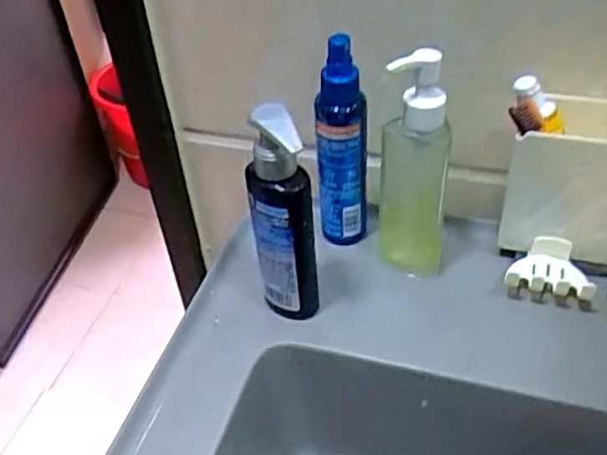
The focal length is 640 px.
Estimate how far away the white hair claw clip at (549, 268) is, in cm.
45.8
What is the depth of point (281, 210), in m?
0.399
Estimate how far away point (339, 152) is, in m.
0.448
